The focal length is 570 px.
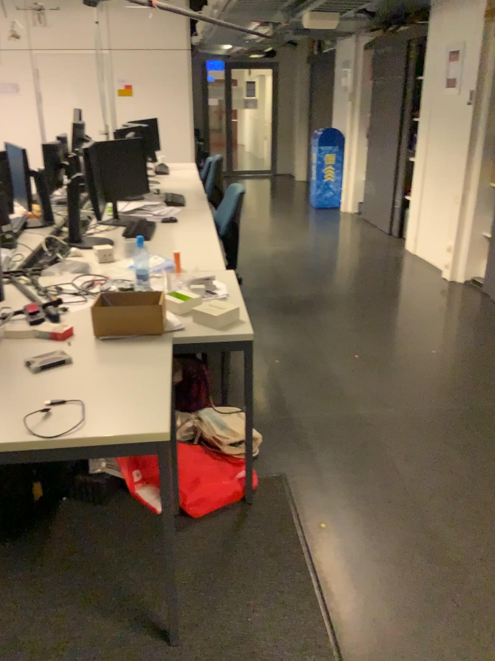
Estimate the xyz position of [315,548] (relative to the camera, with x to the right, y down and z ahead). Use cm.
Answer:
(24, 77, 201)

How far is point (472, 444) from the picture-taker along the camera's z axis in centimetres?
261

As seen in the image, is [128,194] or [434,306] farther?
[434,306]

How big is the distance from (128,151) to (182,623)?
2.99 meters

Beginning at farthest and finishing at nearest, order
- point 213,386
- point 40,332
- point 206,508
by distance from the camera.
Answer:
point 213,386, point 206,508, point 40,332

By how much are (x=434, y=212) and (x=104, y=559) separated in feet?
13.4

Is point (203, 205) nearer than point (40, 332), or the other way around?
point (40, 332)

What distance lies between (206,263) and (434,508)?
5.05 feet

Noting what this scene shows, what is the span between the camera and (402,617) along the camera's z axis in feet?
5.74

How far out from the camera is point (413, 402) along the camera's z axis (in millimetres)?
2983

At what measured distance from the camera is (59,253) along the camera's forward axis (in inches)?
120

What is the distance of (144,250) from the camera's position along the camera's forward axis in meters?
2.89

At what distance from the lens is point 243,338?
6.49 feet

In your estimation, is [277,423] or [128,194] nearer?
[277,423]

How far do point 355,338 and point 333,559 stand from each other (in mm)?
1991

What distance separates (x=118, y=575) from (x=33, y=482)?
58 cm

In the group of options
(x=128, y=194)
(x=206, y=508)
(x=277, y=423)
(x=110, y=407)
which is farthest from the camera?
(x=128, y=194)

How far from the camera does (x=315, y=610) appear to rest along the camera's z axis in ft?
5.82

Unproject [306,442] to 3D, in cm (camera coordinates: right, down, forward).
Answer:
(28, 52, 265)

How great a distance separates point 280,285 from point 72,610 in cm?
336

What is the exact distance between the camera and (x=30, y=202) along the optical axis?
3.35m

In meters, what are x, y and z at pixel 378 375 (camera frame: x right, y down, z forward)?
(0.75, 0.26, 3.27)

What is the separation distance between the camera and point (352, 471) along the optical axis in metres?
2.44
